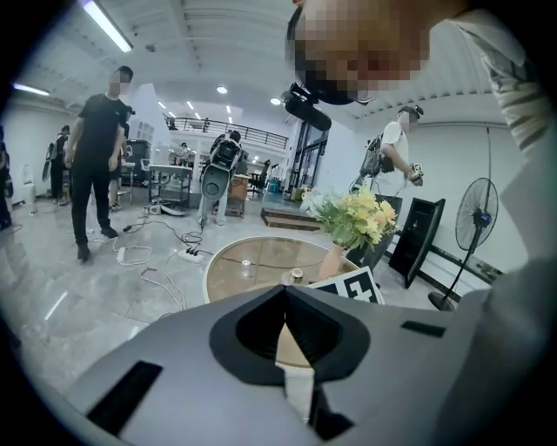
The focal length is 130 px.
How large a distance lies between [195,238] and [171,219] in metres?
0.69

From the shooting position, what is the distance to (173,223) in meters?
1.48

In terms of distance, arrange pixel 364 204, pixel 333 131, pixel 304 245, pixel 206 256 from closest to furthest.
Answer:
1. pixel 364 204
2. pixel 304 245
3. pixel 206 256
4. pixel 333 131

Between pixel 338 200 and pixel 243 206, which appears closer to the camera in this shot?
pixel 338 200

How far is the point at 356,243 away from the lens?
0.32m

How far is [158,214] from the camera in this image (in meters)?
1.57

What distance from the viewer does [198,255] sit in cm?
100.3

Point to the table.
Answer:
[253,258]

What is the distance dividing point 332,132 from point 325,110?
53.90 inches

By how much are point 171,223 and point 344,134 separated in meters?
4.38

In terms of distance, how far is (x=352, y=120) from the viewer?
2.52m

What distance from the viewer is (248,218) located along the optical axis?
7.960 feet

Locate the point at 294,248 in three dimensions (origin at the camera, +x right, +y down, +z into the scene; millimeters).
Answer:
(76, 143, 676)

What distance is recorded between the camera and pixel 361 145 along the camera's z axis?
2.54 m

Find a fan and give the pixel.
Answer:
(478, 226)

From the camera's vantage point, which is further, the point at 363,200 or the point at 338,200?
the point at 338,200

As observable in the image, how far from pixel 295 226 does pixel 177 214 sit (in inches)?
77.39

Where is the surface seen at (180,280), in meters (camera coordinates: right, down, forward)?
(-0.688, 0.404, 0.729)

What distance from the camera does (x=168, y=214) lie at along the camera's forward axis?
168.2 centimetres
